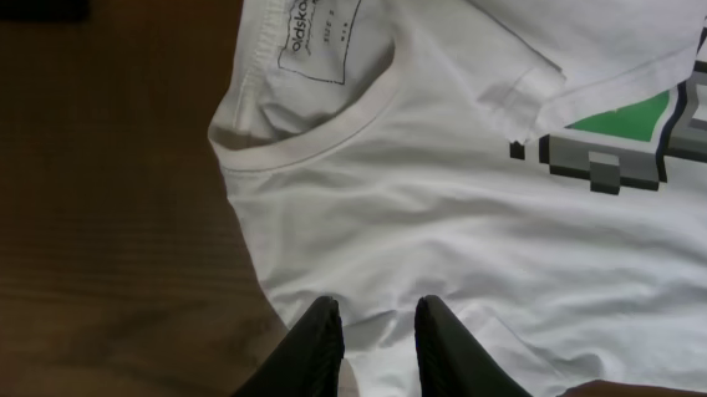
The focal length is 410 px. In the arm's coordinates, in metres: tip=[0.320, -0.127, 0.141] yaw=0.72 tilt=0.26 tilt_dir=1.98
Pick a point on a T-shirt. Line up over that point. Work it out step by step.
T-shirt: pixel (584, 235)
Spot straight below the gripper: (357, 180)
Error right in the image ≈ 0.141 m
Error up in the image ≈ -0.037 m
Image right, in the arm's axes = (cos(yaw), sin(yaw)) = (cos(0.72), sin(0.72)) = (0.752, 0.659)
Image up, in the arm's axes = (-sin(yaw), cos(yaw)) = (-0.659, 0.752)
Move = error right · image right + error up · image up = 0.141 · (0.752, 0.659) + (-0.037) · (-0.659, 0.752) = (0.130, 0.065) m
New position = tip + move = (0.320, -0.127) + (0.130, 0.065) = (0.450, -0.062) m
Distance to move = √(0.130² + 0.065²) = 0.145 m
Lined up to begin with (within 0.02 m)? 0.145 ≥ 0.02, so no
